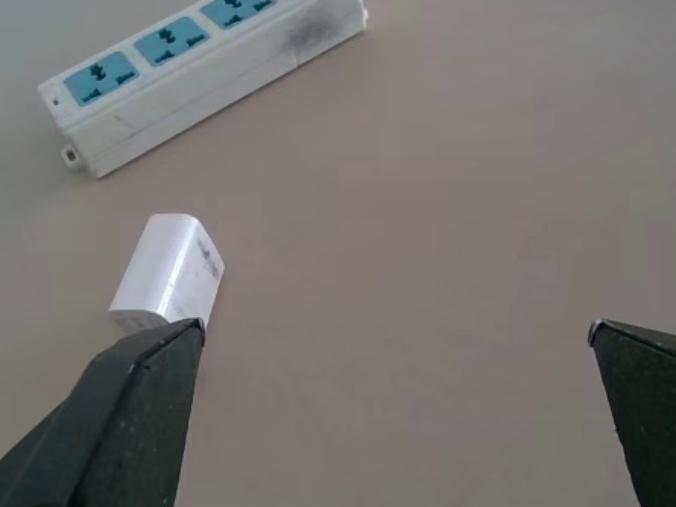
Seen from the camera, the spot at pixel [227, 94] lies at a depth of 0.334 m.
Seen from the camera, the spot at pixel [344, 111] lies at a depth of 0.314 m.
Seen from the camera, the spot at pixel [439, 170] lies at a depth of 0.273 m.
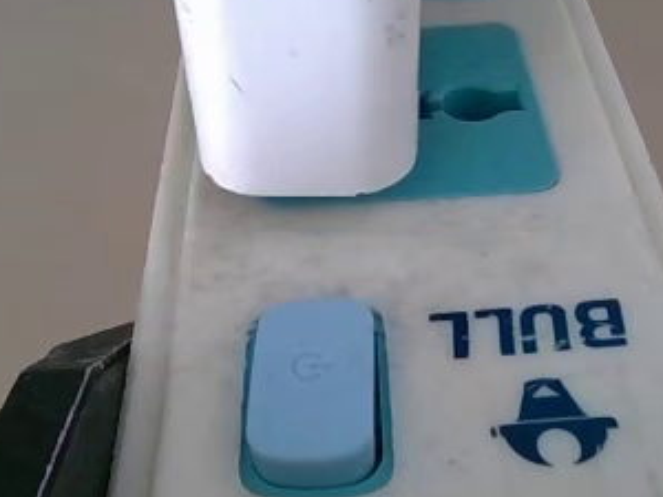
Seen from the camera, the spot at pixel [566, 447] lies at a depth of 0.072 m.
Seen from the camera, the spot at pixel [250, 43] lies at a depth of 0.078 m.
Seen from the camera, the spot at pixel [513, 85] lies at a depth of 0.102 m.
